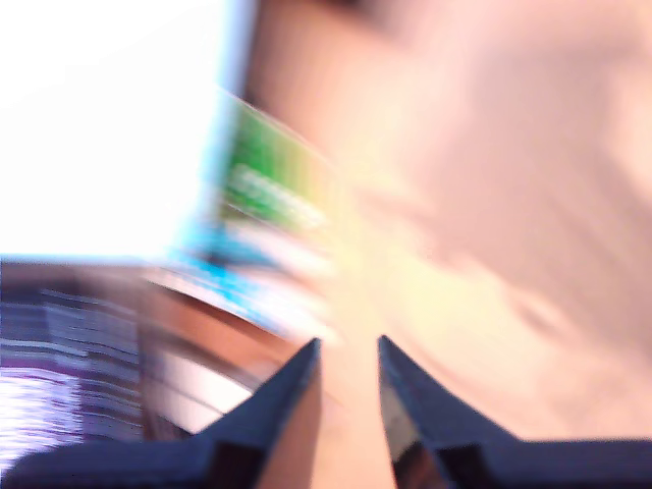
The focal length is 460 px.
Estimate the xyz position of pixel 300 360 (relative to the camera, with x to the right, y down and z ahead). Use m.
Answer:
(-0.009, 0.027, 0.115)

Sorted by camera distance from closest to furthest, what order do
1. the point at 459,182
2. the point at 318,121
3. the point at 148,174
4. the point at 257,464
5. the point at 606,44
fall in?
the point at 257,464 < the point at 606,44 < the point at 148,174 < the point at 459,182 < the point at 318,121

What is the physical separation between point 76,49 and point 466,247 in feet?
0.854

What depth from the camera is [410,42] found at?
33.9cm

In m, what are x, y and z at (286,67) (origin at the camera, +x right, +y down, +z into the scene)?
(-0.047, -0.172, 0.427)

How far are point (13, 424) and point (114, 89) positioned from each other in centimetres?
24.5

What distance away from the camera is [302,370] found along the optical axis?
10.8 centimetres

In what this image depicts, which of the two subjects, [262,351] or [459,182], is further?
[262,351]

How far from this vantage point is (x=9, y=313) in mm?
321

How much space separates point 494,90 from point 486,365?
0.185 metres

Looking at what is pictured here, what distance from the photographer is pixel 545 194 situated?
0.941ft

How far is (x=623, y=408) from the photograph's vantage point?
10.49 inches

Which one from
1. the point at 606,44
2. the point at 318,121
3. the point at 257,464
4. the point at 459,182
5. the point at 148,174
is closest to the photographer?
the point at 257,464

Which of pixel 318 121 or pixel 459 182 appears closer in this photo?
pixel 459 182

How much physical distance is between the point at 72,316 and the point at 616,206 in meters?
0.374

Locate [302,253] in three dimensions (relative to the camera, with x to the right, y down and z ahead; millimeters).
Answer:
(-32, -1, 412)

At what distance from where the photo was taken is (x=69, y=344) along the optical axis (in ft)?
1.140

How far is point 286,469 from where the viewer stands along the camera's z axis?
3.50 inches

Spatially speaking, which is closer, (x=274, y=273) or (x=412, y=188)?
(x=412, y=188)

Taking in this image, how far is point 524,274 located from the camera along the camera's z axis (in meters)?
0.300

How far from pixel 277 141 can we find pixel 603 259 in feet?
0.843

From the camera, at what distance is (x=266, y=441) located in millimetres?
79

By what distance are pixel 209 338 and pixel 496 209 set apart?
0.995 feet
